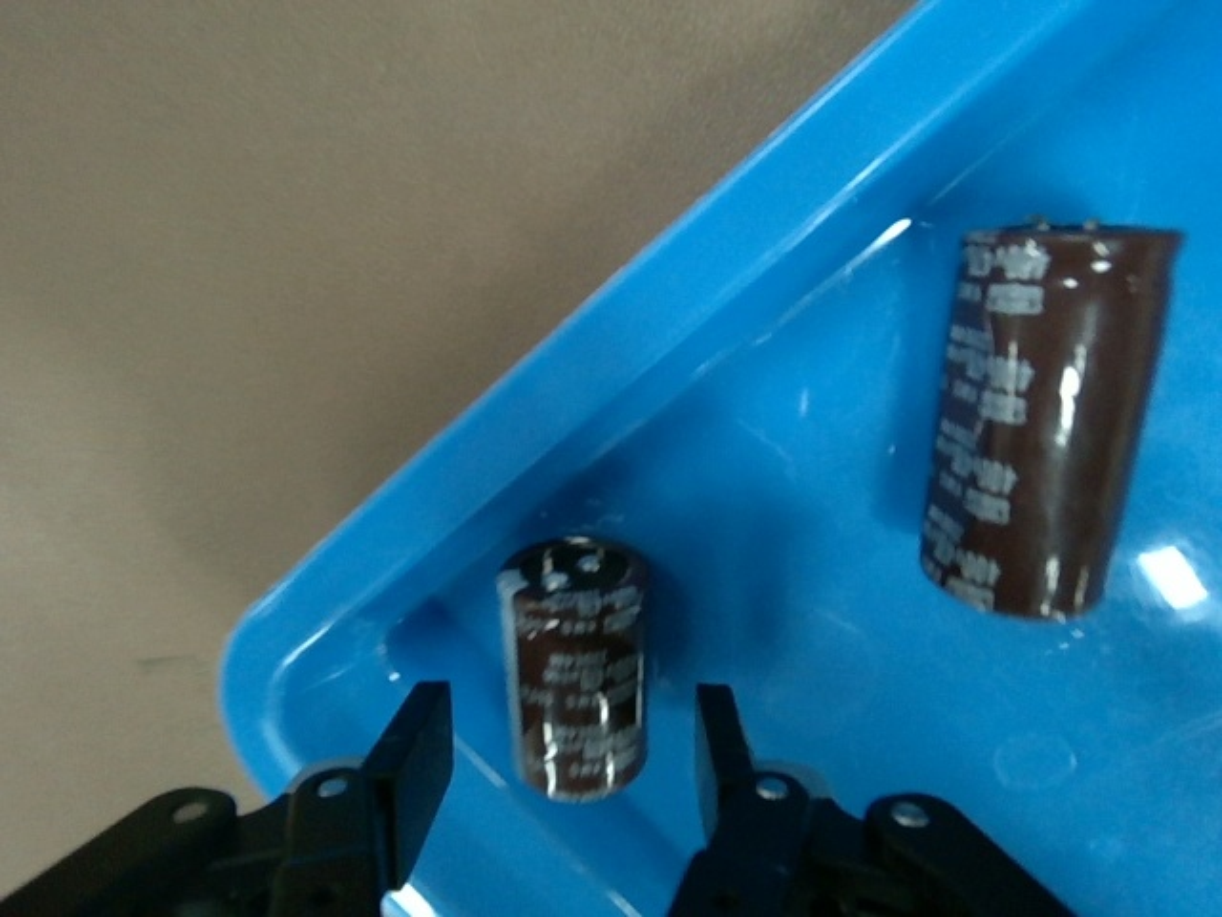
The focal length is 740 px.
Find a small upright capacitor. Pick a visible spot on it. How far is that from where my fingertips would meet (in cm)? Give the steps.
Where the fingertips would meet: at (570, 746), depth ≈ 16.4 cm
Small upright capacitor: at (573, 669), depth ≈ 13.5 cm
Forward = object depth - fingertip depth = 13.5 - 16.4 = -2.9 cm
Right of the fingertips ≈ 0.2 cm
Down from the fingertips ≈ -2.5 cm
Straight-line distance = sqrt(forward^2 + right^2 + down^2) = sqrt((-2.9)^2 + 0.2^2 + (-2.5)^2) = 3.8 cm
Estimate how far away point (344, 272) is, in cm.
15.3
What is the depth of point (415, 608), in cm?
16.9
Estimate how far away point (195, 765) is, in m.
0.207
